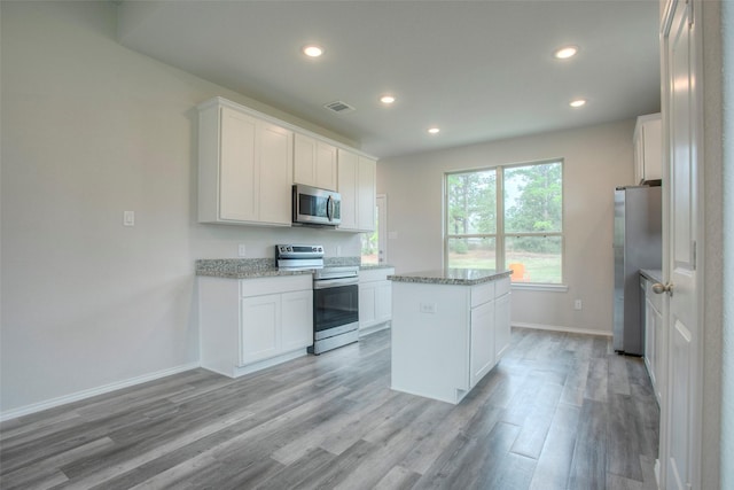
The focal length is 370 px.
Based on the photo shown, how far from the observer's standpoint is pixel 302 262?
13.9 feet

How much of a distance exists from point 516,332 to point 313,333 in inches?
105

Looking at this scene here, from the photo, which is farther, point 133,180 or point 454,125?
point 454,125

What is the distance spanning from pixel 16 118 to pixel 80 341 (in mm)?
1525

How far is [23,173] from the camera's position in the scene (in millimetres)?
2379

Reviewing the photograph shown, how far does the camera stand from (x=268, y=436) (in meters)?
2.12

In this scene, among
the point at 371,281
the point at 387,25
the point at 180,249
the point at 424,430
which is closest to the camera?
the point at 424,430

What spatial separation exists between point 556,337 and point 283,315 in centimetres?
322

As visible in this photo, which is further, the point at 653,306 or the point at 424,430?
the point at 653,306

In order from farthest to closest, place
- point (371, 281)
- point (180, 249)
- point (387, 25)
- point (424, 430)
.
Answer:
point (371, 281)
point (180, 249)
point (387, 25)
point (424, 430)

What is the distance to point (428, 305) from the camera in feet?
8.82

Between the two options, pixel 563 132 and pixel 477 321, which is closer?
pixel 477 321

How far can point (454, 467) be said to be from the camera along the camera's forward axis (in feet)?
5.98

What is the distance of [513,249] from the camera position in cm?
529

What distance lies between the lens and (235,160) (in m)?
3.32

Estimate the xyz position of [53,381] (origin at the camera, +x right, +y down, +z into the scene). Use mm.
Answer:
(-2123, 924, 2516)

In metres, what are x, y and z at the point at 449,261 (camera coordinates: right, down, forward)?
(1.30, 0.25, 5.89)

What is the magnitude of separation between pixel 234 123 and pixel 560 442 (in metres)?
3.36

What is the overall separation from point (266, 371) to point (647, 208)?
3912 millimetres

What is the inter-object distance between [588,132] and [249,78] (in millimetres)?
4095

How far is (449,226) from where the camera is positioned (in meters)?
5.87

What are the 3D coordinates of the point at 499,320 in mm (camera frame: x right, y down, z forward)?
(1154, 660, 3238)

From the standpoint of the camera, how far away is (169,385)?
9.59ft
